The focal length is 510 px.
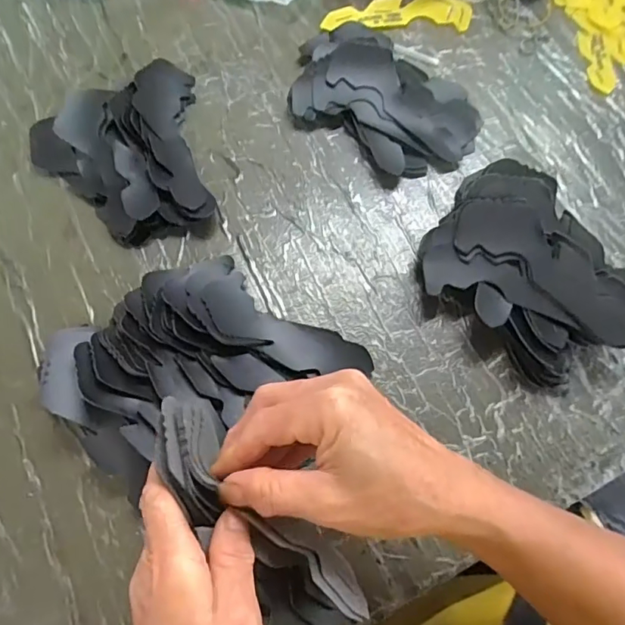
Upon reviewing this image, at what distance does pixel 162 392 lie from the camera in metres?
0.359

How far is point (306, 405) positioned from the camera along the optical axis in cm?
24.1

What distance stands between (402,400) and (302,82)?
0.966 feet

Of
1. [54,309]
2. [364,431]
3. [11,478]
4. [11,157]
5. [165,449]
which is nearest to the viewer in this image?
[364,431]

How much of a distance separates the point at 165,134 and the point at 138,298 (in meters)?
0.156

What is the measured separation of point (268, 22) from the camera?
51.2 centimetres

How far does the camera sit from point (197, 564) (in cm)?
23.4

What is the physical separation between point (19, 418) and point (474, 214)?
37.8 centimetres

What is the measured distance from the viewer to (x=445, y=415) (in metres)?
0.385

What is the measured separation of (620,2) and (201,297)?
49.6 cm

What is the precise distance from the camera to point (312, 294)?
1.379 feet

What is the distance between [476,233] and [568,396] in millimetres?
141

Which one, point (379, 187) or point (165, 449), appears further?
point (379, 187)

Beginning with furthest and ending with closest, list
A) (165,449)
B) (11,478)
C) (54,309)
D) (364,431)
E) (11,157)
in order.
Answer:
(11,157)
(54,309)
(11,478)
(165,449)
(364,431)

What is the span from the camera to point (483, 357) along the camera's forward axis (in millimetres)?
400

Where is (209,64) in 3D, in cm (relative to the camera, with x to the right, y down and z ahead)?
(-9.8, -23.8, 49.1)

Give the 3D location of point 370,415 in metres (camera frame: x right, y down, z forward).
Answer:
(0.027, 0.048, 0.240)

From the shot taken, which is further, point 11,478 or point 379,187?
point 379,187

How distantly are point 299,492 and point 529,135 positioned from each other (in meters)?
0.390

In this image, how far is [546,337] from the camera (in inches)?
14.74

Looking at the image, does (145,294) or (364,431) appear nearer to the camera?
(364,431)

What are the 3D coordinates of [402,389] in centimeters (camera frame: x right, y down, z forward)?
(6.9, 5.9, 39.3)

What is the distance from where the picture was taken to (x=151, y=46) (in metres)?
0.498
